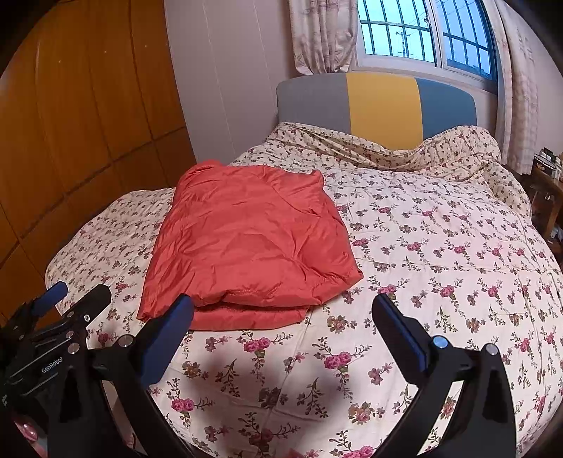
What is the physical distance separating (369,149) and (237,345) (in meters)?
0.948

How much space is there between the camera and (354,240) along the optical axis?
37.1cm

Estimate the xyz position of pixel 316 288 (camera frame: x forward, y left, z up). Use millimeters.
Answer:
(234, -39, -58)

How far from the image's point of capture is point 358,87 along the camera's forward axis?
83.6 cm

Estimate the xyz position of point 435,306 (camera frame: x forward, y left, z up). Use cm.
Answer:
(23.3, -21.4, -9.8)

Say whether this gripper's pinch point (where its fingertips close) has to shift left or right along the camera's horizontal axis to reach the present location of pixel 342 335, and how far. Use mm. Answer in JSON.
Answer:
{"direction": "right", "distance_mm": 72}

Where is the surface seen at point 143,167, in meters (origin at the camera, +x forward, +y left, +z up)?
(1.217, 0.957, 0.467)

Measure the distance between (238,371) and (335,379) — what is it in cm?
10.7

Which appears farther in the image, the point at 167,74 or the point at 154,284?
the point at 167,74

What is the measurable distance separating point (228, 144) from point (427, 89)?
1.443 meters

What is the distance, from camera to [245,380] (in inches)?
7.66

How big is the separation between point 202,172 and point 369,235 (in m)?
0.349

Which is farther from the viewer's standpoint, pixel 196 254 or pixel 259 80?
pixel 259 80

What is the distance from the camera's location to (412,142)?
2.782ft

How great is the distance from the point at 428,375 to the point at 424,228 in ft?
1.317

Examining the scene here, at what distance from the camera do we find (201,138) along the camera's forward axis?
5.280 feet

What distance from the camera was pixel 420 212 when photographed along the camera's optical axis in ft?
1.325

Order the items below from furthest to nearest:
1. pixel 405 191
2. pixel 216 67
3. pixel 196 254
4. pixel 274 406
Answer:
pixel 216 67 > pixel 405 191 > pixel 196 254 > pixel 274 406

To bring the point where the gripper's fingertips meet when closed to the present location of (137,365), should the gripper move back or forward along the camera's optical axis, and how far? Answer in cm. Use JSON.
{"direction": "back", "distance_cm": 7.5}

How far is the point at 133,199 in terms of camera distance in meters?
0.720

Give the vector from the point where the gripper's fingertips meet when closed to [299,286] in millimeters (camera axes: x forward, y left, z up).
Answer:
(99, -18, -18)

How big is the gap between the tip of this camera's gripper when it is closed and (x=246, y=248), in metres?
0.117

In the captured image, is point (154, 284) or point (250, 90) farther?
point (250, 90)

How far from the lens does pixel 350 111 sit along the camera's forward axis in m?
0.895

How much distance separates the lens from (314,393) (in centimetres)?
17.4

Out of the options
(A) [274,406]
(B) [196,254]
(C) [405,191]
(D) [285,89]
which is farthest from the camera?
(D) [285,89]

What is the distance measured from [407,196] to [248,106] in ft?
4.311
